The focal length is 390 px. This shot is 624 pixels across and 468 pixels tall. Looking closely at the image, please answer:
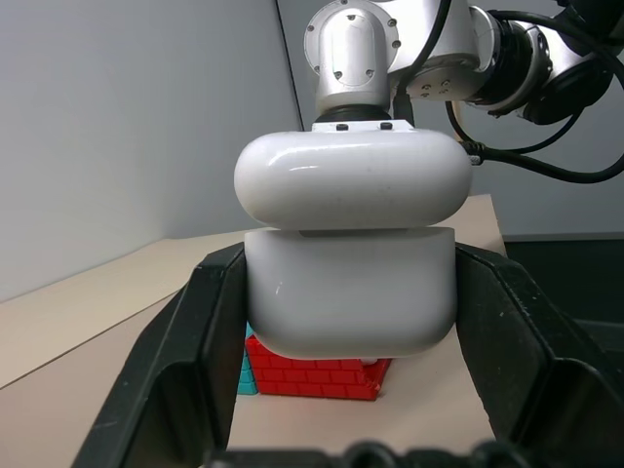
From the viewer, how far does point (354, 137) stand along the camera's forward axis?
77 mm

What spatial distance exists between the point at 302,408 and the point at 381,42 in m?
0.209

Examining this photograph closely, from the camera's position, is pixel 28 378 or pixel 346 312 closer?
pixel 346 312

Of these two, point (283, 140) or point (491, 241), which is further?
point (491, 241)

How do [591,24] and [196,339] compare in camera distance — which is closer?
[196,339]

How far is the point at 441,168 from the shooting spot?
0.247ft

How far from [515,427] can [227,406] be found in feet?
0.171

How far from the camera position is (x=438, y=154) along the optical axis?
76mm

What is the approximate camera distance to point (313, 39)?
0.743ft

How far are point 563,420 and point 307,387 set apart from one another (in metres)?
0.165

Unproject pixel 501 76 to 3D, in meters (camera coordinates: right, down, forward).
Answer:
(0.136, -0.114, 0.273)

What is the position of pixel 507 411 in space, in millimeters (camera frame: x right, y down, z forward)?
(35, 32, 68)

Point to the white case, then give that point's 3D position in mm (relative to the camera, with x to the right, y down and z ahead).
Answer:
(350, 253), at (9, 4, 85)

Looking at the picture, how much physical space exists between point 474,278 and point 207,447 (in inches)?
2.46

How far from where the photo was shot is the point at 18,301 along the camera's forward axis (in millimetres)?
640

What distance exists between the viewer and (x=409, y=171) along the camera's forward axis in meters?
0.075

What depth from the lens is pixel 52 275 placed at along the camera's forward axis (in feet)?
2.352

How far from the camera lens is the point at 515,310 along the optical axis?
6.6 centimetres
